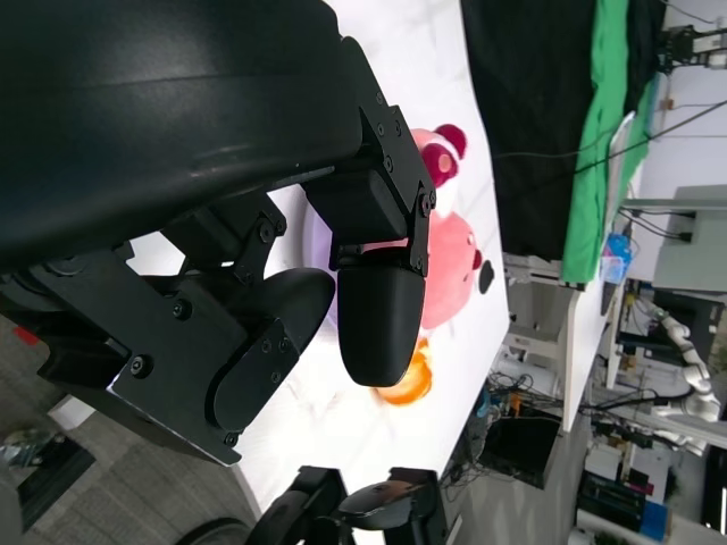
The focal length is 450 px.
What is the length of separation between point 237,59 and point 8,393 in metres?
1.00

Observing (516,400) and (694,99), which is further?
(516,400)

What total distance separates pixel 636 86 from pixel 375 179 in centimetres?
119.7

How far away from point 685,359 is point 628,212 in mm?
1319

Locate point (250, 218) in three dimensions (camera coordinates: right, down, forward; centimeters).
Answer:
(-3.4, -1.5, 12.8)

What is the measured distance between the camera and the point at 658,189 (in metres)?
1.96

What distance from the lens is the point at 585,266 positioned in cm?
102.1

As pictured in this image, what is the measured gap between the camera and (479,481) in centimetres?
288.1

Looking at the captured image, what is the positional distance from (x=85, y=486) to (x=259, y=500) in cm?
83.5

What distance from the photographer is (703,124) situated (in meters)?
1.74

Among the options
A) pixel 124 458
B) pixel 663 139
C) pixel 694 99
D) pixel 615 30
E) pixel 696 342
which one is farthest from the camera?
pixel 696 342

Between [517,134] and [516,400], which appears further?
[516,400]

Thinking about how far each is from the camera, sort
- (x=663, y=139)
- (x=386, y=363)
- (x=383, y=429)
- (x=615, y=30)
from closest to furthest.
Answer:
(x=386, y=363)
(x=383, y=429)
(x=615, y=30)
(x=663, y=139)

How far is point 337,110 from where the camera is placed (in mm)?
91

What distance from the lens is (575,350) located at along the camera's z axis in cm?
127.6

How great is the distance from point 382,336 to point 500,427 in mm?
3283

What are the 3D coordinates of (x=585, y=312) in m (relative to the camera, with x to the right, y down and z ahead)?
(0.616, 0.115, 1.279)

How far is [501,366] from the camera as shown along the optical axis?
2885 millimetres

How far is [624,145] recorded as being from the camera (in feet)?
3.55

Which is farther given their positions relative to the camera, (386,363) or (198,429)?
(386,363)

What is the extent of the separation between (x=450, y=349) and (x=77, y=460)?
70.9cm

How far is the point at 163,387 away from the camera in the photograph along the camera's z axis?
0.08 meters

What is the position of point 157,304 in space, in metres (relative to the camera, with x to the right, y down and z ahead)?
(-0.038, 0.006, 0.080)
